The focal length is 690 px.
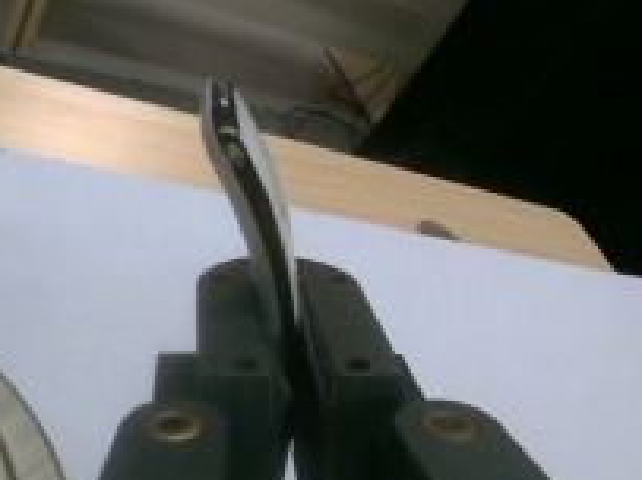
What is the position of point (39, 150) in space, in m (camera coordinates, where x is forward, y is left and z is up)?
(0.363, 0.156, 0.051)

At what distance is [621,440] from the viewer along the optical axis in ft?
1.552

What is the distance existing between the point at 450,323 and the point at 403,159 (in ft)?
4.063

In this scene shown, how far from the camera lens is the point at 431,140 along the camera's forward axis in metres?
1.626

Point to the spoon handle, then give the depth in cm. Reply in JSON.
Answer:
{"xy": [251, 194], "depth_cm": 8.8}

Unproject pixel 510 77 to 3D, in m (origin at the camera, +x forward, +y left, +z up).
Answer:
(1.528, -0.385, 0.337)

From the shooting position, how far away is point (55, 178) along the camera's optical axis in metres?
0.325

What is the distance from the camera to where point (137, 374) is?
27.9 cm

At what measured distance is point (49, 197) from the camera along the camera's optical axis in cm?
31.5

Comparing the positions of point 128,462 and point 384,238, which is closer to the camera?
point 128,462

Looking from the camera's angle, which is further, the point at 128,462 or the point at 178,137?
the point at 178,137

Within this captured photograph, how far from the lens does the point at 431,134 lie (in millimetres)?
1619

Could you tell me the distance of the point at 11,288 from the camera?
26.8cm

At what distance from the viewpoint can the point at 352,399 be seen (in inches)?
3.03

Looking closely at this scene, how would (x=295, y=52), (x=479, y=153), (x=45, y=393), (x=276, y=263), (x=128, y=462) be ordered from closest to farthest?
1. (x=128, y=462)
2. (x=276, y=263)
3. (x=45, y=393)
4. (x=479, y=153)
5. (x=295, y=52)

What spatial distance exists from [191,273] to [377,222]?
21.4 cm

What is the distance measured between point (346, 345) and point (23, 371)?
20.5 cm

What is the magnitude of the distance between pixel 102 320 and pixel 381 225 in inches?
9.36
